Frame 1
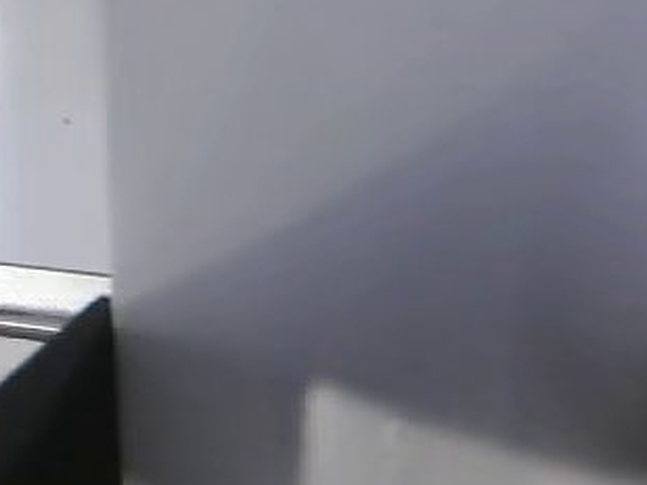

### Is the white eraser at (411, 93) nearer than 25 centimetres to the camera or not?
Yes.

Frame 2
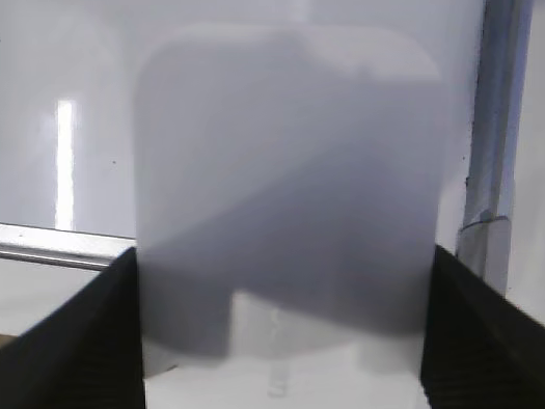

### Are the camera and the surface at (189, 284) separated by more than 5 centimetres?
Yes.

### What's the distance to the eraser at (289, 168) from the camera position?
About 11.0 centimetres.

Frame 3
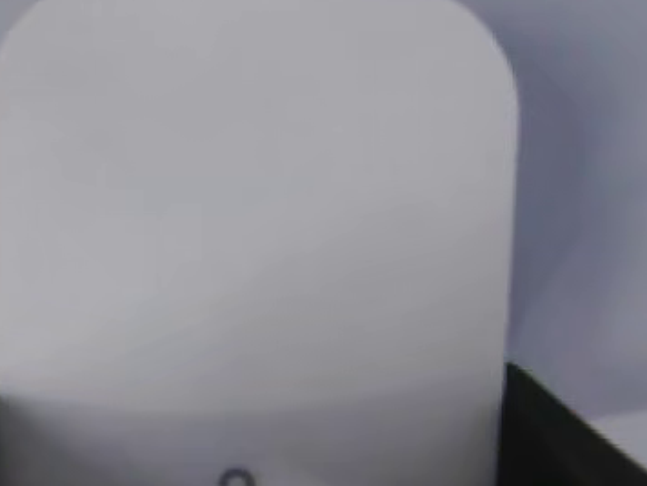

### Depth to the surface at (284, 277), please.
Roughly 10.3 centimetres.

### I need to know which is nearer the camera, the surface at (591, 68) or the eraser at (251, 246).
The eraser at (251, 246), I think.

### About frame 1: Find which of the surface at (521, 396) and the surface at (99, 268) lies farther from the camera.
The surface at (99, 268) sits farther back.

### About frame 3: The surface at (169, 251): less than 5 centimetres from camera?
No.

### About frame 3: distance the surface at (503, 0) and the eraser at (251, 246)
Estimated: 5.3 centimetres.

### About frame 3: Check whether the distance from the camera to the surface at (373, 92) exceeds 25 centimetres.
No.

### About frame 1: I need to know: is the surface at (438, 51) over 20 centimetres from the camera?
No.

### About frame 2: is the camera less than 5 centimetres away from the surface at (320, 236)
No.

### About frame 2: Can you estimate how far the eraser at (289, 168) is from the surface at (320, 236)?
Around 1.7 centimetres, point to point.

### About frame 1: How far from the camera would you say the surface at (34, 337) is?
It's roughly 27.3 centimetres from the lens.

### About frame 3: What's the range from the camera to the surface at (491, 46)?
About 10.2 centimetres.

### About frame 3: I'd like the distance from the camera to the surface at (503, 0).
About 12.6 centimetres.

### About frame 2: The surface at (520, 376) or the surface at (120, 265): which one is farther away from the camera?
The surface at (120, 265) is the more distant one.

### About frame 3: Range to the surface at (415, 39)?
Close to 10.1 centimetres.

